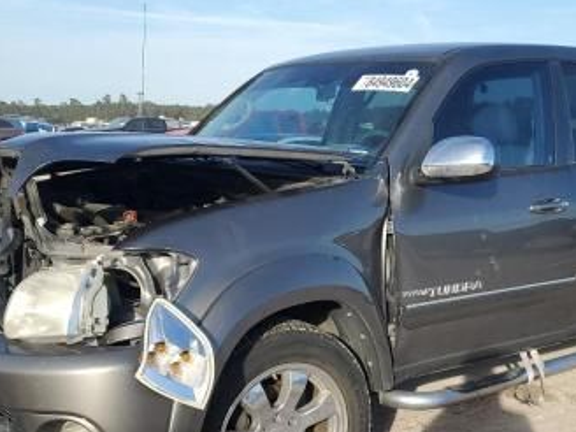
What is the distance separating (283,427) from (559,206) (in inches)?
68.8

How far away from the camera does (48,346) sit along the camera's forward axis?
2993mm

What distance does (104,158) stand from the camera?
317 centimetres

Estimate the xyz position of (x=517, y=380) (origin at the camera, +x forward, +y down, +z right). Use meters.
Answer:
(4.14, 0.77, 1.08)

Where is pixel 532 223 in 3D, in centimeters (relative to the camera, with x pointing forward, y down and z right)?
(408, 4, 112)

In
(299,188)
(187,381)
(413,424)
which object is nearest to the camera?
(187,381)

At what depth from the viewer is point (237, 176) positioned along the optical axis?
12.9ft

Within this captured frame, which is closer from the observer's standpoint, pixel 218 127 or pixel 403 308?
pixel 403 308

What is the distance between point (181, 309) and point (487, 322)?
1609 mm

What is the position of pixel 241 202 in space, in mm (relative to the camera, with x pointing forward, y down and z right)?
(3302, -46, -168)

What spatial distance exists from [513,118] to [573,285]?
862 mm

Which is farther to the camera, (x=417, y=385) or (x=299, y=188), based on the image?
(x=417, y=385)

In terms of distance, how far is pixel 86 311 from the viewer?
9.75ft

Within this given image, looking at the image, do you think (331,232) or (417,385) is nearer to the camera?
(331,232)

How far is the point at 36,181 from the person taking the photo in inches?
152

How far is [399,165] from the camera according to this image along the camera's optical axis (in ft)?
12.2

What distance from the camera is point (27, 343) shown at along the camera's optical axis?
9.94ft

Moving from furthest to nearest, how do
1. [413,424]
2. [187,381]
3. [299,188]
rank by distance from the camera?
[413,424], [299,188], [187,381]

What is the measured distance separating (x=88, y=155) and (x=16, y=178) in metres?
0.27

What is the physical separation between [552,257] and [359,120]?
1109 millimetres

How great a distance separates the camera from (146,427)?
9.59 feet

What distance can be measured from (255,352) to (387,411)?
187 cm

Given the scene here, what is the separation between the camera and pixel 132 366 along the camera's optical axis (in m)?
2.89
